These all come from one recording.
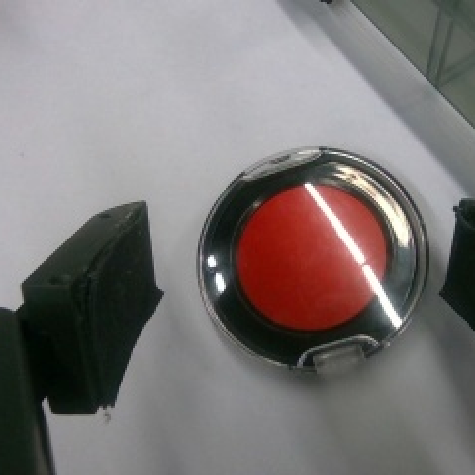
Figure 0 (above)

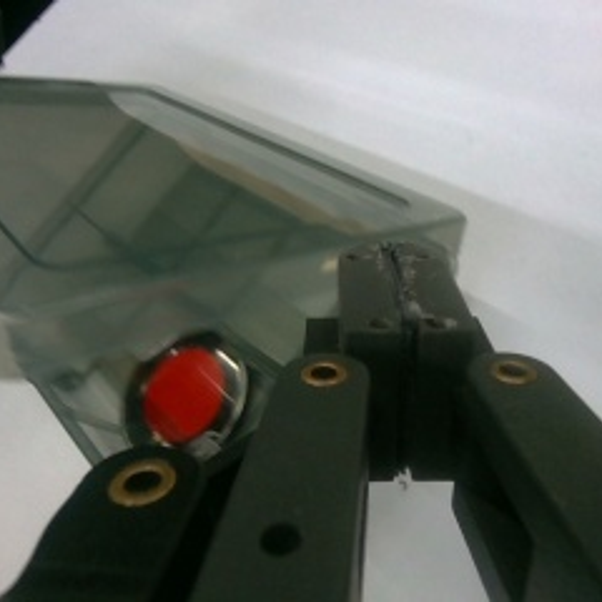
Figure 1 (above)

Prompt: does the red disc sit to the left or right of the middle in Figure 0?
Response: right

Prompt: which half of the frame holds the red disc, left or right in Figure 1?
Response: left

